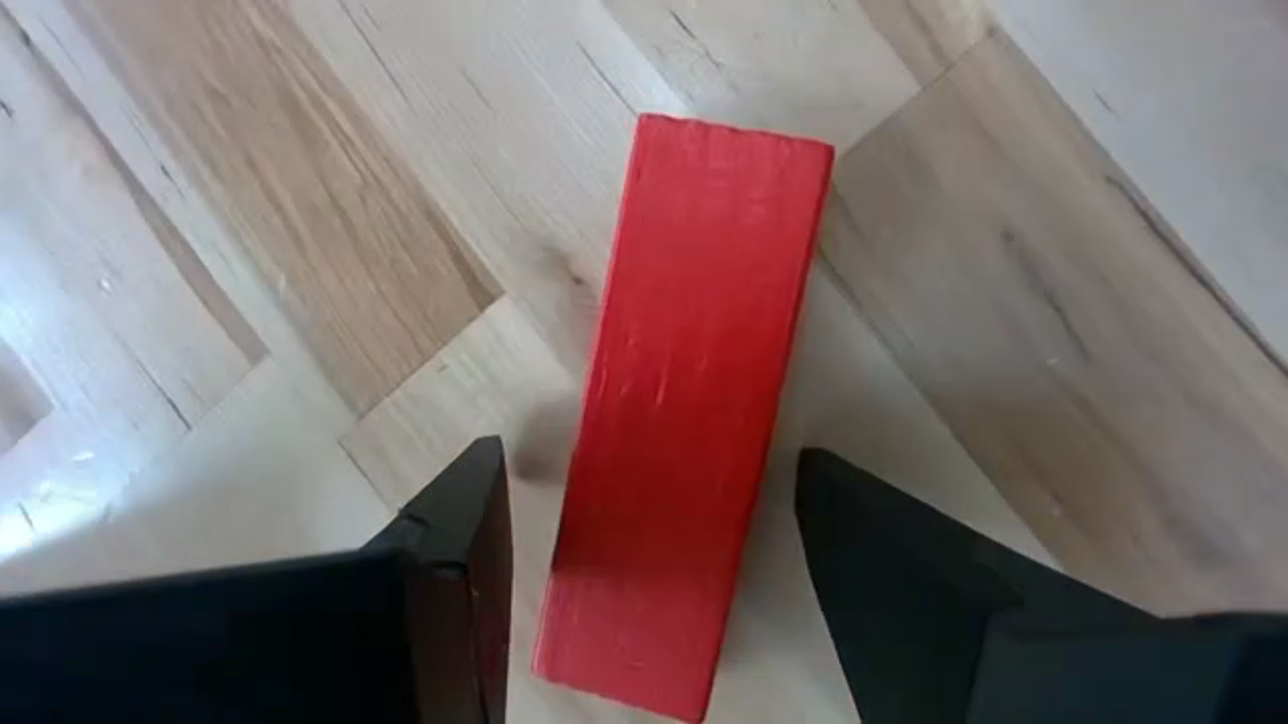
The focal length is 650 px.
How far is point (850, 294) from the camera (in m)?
0.095
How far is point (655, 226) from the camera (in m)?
0.085
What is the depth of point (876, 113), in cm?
9.2
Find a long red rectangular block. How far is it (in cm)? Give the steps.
Pixel: (687, 393)
Edges: (584, 399), (772, 435)
Apparent size = sqrt((772 - 584)^2 + (435 - 399)^2) = 191 px
Physical size ≈ 2.6 cm
Depth = focal length * physical size / apparent size = 650 * 2.6 / 191 = 8.8 cm
